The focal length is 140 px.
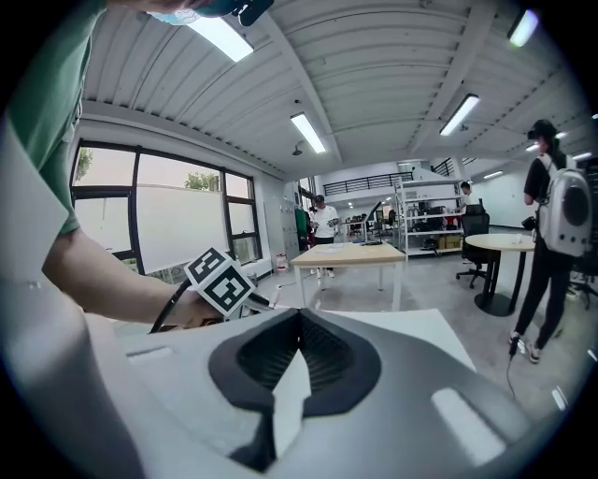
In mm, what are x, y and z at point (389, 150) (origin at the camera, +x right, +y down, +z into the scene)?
(2378, -2371, 3080)

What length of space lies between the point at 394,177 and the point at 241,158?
4875 mm

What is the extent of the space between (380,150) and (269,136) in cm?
288.1

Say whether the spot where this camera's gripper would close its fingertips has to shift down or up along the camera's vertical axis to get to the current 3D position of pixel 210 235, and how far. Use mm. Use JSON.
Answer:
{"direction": "up", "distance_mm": 101}

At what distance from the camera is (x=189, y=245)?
196.2 cm

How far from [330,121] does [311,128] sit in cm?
61.9

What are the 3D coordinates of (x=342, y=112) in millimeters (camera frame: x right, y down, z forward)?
(674, -2045, 1803)

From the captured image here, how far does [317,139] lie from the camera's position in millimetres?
2076

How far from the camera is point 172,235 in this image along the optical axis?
5.592ft

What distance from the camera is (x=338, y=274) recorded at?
110.25 inches

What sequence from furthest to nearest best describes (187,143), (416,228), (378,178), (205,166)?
(378,178) > (416,228) > (205,166) > (187,143)

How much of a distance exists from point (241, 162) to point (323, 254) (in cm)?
271.6

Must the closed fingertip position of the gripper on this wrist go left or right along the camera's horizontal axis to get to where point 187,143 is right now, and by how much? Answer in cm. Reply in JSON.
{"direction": "left", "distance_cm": 178.8}

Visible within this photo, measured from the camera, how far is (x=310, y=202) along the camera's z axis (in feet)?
18.468

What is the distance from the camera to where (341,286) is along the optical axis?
7.390 ft

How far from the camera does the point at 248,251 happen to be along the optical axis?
130.26 inches

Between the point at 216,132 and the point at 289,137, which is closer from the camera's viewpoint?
the point at 216,132

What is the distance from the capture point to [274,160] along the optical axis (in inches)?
132.02

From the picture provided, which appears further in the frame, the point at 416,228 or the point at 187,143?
the point at 416,228

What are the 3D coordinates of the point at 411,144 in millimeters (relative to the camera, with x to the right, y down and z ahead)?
(2694, -2278, 2530)

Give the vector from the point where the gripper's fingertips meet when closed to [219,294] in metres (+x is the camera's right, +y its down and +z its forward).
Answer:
(-0.107, 0.025, 0.065)

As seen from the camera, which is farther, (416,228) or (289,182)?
(289,182)

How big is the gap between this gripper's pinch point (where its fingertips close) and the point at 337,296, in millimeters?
2097

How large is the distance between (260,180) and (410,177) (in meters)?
5.537

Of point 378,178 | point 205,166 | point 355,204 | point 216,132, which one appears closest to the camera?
point 216,132

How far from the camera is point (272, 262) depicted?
136.12 inches

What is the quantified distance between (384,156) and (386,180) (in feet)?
4.694
